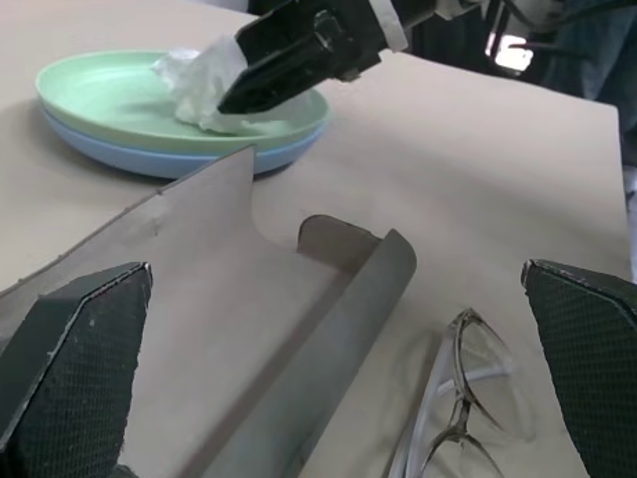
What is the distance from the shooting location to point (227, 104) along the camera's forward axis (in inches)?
13.08

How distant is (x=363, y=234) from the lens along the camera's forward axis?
26.9cm

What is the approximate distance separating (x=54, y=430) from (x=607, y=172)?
48.3 cm

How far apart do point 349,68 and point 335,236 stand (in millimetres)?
110

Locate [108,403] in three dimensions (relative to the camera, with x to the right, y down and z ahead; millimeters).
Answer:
(-31, 24, 78)

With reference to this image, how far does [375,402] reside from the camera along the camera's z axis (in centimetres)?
20.6

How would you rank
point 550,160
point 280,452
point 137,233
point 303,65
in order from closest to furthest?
point 280,452, point 137,233, point 303,65, point 550,160

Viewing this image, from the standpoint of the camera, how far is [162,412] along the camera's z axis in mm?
194

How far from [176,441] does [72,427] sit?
0.420 ft

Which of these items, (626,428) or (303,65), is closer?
(626,428)

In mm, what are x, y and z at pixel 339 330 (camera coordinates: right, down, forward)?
(8, 37, 221)

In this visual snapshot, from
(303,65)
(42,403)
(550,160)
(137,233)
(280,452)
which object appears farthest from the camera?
(550,160)

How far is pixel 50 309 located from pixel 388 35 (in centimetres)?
27.1

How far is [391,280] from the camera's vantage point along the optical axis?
249 mm

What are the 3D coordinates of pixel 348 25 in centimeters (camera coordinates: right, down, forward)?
(1.6, -11.8, 30.0)

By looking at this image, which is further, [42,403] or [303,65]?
[303,65]

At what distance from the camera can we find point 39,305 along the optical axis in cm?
7.2

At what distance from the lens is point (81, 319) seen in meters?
0.070

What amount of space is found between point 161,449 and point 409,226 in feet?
0.621

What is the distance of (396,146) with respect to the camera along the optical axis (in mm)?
419

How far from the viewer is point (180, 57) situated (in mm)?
367

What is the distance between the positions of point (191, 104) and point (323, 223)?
0.474ft

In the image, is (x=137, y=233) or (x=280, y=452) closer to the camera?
(x=280, y=452)
